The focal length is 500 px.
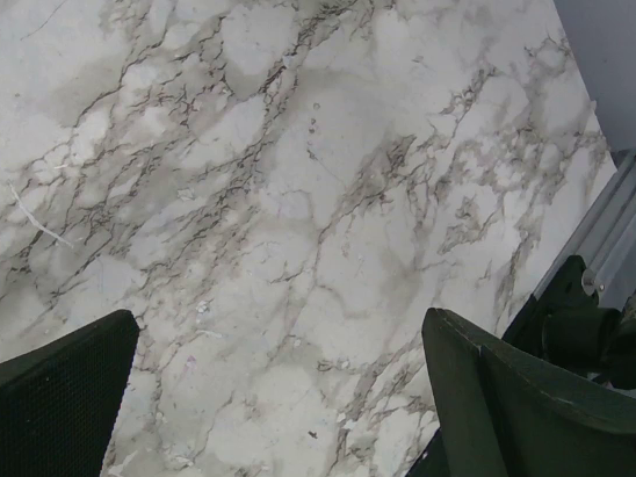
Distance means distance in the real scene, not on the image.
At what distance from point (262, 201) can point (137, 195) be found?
0.270ft

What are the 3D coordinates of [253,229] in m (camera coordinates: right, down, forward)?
(-0.042, -0.006, 0.327)

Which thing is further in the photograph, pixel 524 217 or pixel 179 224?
pixel 524 217

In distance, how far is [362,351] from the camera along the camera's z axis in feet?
1.229

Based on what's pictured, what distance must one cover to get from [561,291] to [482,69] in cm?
24.2

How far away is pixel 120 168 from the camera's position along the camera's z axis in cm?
27.9

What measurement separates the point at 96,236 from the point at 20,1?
12.5 cm

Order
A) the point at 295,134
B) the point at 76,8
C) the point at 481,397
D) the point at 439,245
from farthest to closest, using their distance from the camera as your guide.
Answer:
1. the point at 439,245
2. the point at 295,134
3. the point at 76,8
4. the point at 481,397

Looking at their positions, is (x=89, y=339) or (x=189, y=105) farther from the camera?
(x=189, y=105)

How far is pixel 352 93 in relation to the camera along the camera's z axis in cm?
38.6

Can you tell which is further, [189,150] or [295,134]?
[295,134]

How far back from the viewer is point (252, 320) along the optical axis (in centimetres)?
32.1

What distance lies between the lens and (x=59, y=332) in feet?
0.835

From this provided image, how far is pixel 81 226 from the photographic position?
265 millimetres

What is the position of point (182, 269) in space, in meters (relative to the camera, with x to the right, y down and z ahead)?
(-0.081, 0.019, 0.297)

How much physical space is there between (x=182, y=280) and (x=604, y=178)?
54.1 centimetres

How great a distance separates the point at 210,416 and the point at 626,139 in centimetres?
62.8

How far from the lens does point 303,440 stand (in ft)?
1.109

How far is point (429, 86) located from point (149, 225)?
27.6 cm

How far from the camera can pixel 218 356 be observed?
306 mm

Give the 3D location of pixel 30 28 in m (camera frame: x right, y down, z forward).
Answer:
(-0.149, -0.109, 0.258)

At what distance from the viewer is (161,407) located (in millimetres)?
283

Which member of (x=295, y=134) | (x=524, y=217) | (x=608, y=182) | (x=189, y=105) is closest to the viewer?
(x=189, y=105)
